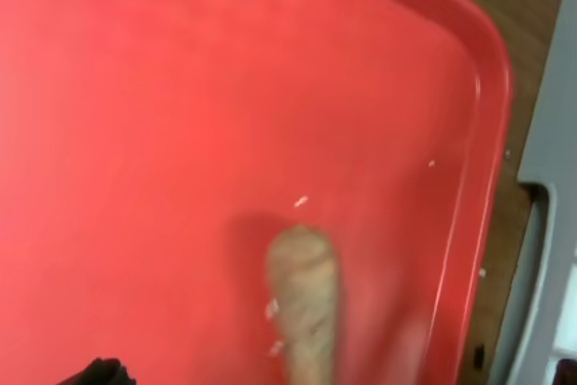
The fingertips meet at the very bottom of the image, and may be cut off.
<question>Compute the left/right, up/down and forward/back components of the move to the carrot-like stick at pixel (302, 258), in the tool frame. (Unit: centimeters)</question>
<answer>left by 1.7, then down by 2.7, then forward by 10.0</answer>
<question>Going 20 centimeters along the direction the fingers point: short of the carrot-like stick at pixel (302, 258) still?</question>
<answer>no</answer>
